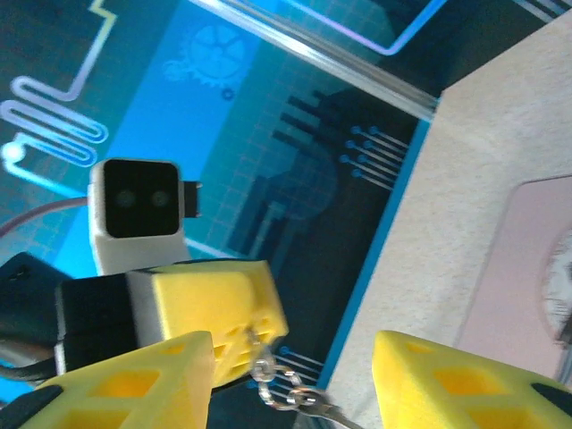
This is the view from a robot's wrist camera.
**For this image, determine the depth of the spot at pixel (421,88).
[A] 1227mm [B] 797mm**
B

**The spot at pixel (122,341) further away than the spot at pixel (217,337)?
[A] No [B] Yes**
B

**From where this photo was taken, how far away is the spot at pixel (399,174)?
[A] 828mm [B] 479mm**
A

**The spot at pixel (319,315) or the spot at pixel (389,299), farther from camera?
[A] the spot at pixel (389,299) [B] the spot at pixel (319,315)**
B

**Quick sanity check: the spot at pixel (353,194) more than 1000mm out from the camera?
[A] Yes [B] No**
B

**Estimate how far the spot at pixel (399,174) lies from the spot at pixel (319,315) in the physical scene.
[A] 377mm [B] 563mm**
A

